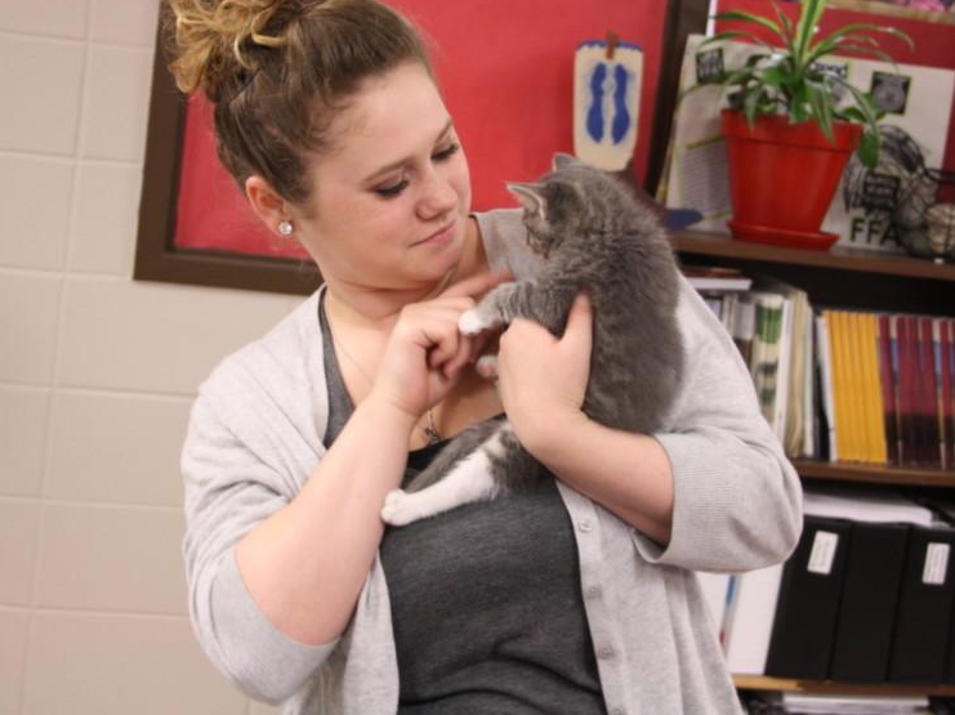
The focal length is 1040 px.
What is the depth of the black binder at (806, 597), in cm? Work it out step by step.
Opposite edges: (822, 517), (795, 678)
Real size ≈ 35.8 cm
Size in pixels = √((822 - 795)² + (678 - 517)²) = 163 px
Distance from the camera = focal length × real size / size in pixels = 1040 × 35.8 / 163 = 228.4 cm
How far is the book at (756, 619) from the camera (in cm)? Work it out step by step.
Opposite edges: (759, 569), (740, 674)
Real size ≈ 23.6 cm
Size in pixels = √((759 - 740)² + (674 - 569)²) = 107 px
Distance from the camera = focal length × real size / size in pixels = 1040 × 23.6 / 107 = 229.4 cm
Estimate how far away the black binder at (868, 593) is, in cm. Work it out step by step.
Opposite edges: (880, 523), (856, 683)
Real size ≈ 35.4 cm
Size in pixels = √((880 - 856)² + (683 - 523)²) = 162 px
Distance from the camera = focal length × real size / size in pixels = 1040 × 35.4 / 162 = 227.3 cm
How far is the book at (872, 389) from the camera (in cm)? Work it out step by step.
Opposite edges: (867, 314), (877, 463)
Real size ≈ 33.6 cm
Size in pixels = √((877 - 867)² + (463 - 314)²) = 149 px
Distance from the camera = focal length × real size / size in pixels = 1040 × 33.6 / 149 = 234.5 cm
